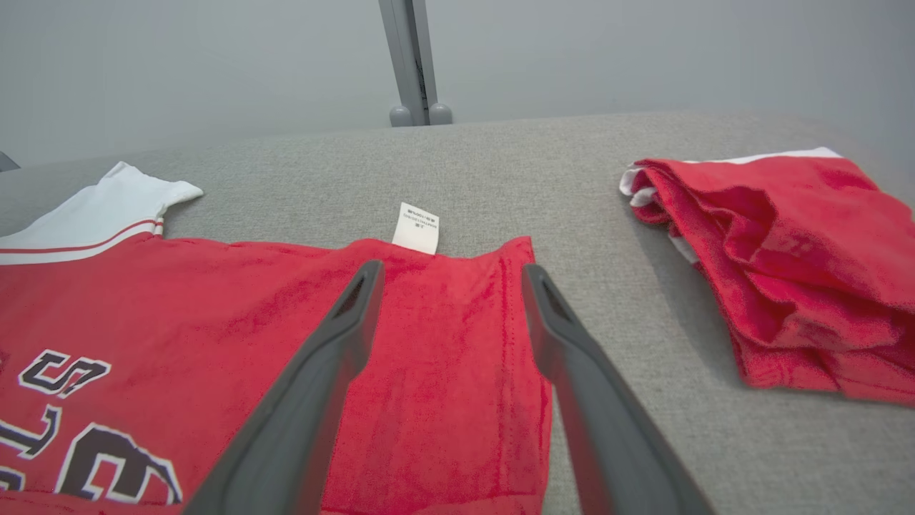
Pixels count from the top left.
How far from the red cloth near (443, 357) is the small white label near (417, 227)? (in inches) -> 3.0 in
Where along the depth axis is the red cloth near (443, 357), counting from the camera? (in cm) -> 16.4 cm
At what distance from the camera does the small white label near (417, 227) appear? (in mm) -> 202 mm
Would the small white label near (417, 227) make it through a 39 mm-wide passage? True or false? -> true
